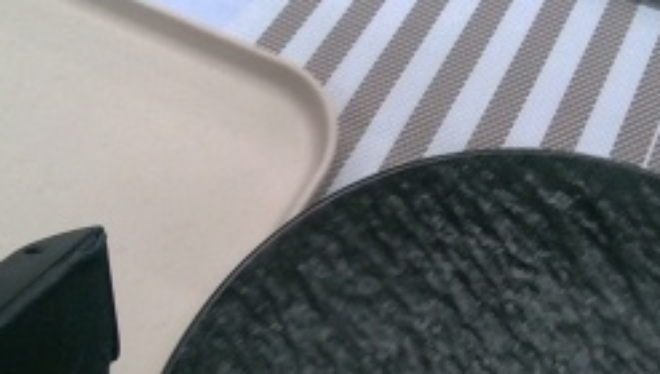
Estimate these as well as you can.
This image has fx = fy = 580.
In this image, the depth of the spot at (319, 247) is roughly 16.4 centimetres.
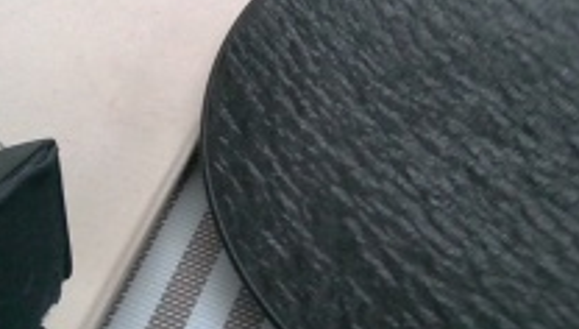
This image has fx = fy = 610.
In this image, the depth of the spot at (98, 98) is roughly 23.7 centimetres.
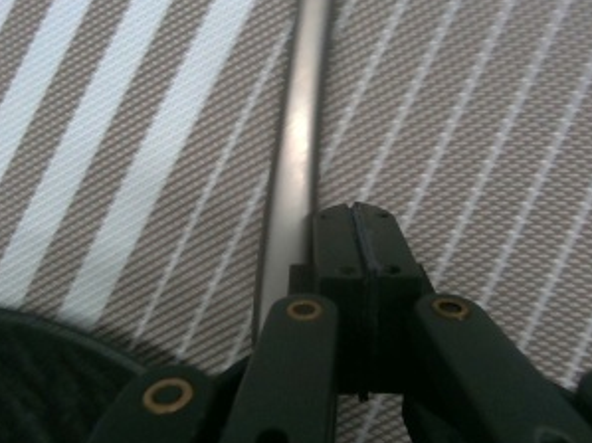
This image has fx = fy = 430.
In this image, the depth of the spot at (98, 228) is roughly 12.1 centimetres.
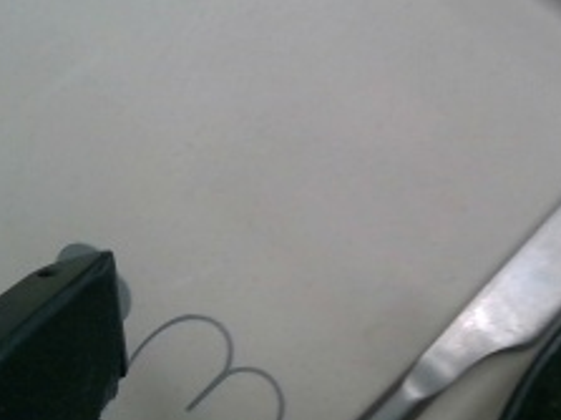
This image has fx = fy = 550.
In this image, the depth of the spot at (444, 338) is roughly 15.4 centimetres.
